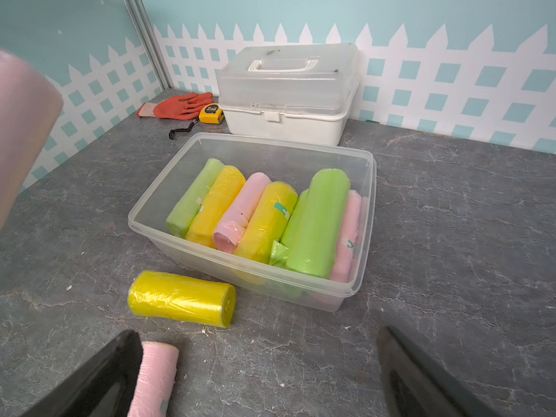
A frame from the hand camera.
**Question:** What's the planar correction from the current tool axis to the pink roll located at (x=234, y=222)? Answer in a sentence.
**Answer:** Aligning the claw with the pink roll located at (x=234, y=222) in the gripper frame takes 3.4cm to the left and 7.6cm down.

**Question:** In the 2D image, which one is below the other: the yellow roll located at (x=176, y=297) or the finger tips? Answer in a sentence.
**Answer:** The finger tips appear below the yellow roll located at (x=176, y=297) in the 2D image.

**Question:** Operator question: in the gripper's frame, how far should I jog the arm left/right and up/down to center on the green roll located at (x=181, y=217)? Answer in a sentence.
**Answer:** To center the green roll located at (x=181, y=217) on the tool axis, the gripper moves 11.9cm to the left and 8.8cm down.

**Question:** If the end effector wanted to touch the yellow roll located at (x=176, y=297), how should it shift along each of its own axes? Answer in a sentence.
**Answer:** It's 9.9cm to the left, 13.1cm down and 15.6cm forward in the gripper's frame.

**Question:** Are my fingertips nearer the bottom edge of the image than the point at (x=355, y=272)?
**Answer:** Yes.

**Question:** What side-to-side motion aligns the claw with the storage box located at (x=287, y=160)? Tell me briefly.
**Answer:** Something like 4.7cm to the right.

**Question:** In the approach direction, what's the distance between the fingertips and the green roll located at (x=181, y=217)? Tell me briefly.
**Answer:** 26.5cm in the pointing direction.

